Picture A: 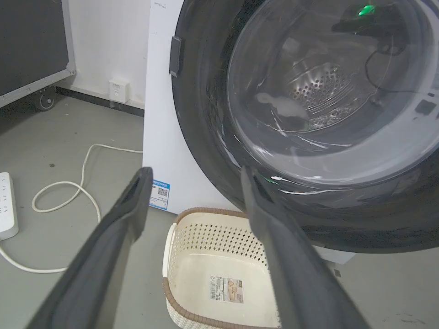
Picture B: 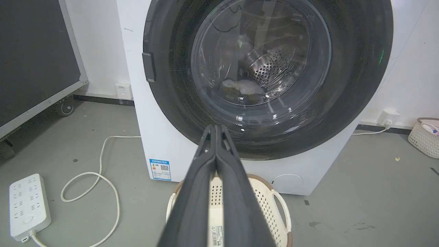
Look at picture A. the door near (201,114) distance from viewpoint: 426 mm
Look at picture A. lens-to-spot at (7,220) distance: 521 mm
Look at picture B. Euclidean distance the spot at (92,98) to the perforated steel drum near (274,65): 1230 mm
